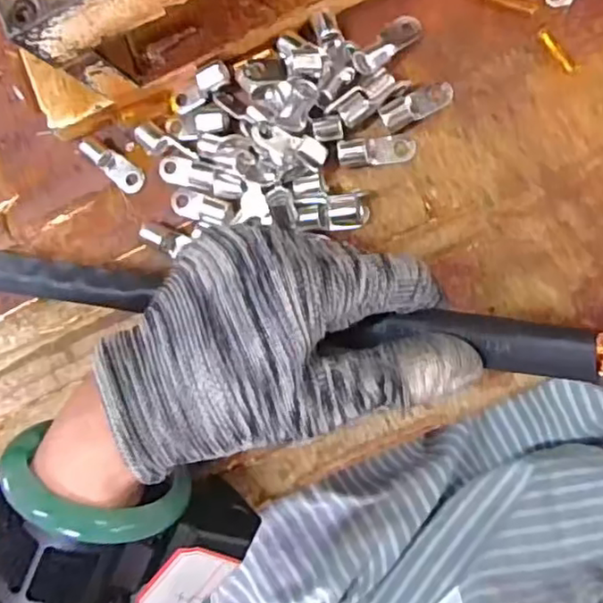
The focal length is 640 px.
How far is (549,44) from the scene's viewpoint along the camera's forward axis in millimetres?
259

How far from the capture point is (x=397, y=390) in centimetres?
20.3

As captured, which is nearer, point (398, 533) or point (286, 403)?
point (286, 403)

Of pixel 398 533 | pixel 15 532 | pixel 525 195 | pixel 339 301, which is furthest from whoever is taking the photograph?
pixel 398 533

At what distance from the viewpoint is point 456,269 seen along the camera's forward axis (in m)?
0.268

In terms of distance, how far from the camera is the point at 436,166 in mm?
270

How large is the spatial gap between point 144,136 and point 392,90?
0.112m

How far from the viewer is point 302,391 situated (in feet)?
0.675

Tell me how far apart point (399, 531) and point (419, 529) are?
0.012 metres

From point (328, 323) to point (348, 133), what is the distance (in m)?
0.108

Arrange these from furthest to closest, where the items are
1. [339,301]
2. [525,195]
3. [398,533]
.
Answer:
[398,533]
[525,195]
[339,301]

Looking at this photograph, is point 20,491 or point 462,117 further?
point 462,117

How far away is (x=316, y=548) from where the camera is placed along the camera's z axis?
390mm

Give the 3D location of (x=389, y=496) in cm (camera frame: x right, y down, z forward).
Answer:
(5.4, 11.9, 39.4)

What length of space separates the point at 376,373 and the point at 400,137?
11.8 cm

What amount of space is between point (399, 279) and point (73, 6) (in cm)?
14.1

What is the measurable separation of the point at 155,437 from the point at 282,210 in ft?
0.350

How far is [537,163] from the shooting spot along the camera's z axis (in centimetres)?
26.1

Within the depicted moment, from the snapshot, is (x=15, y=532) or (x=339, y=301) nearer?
(x=339, y=301)

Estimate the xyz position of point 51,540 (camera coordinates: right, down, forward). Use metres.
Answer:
(-0.087, 0.084, 0.231)

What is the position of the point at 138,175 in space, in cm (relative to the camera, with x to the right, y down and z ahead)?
(-7.5, -5.8, 30.1)

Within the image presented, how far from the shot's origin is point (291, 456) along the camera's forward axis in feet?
0.922

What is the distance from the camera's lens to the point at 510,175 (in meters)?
0.263
